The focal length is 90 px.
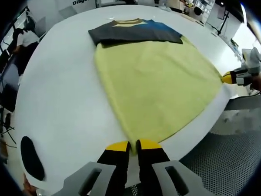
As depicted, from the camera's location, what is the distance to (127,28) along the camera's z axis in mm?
255

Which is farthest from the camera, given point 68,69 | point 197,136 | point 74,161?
point 68,69

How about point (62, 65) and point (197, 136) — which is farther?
point (62, 65)

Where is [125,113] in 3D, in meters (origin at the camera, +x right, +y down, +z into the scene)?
(-0.008, 0.024, 0.140)

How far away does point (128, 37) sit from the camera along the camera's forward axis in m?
0.219

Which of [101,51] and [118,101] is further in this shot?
[101,51]

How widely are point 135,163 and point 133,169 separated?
12 mm

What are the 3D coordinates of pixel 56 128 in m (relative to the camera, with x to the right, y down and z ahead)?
(-0.134, 0.054, 0.120)

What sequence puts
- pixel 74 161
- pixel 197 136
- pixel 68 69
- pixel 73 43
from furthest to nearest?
1. pixel 73 43
2. pixel 68 69
3. pixel 197 136
4. pixel 74 161

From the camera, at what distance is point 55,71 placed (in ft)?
0.567

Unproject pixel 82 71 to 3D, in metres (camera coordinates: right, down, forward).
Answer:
(-0.101, -0.057, 0.172)

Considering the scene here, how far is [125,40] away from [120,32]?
0.178ft

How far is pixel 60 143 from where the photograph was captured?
0.360 feet

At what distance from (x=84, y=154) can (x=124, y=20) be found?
491 mm

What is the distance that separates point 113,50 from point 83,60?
7.6cm

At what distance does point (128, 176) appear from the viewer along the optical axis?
3.91 inches

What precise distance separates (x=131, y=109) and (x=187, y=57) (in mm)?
228

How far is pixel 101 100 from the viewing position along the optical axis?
5.81 inches

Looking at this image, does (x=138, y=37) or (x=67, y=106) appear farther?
(x=138, y=37)

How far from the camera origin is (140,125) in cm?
13.3

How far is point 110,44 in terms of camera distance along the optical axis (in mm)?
207

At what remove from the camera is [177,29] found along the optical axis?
1.072 feet

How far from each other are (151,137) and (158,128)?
18 millimetres
